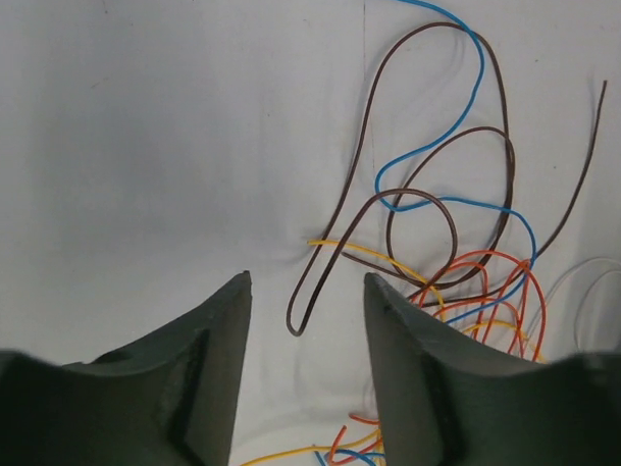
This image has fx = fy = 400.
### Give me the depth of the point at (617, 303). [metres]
It's 0.287 metres away.

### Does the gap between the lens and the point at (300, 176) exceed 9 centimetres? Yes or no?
Yes.

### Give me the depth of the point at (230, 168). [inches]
6.8 inches or so.

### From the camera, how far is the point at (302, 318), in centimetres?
20.0 centimetres, roughly.

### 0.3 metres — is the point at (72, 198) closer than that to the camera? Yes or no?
Yes.

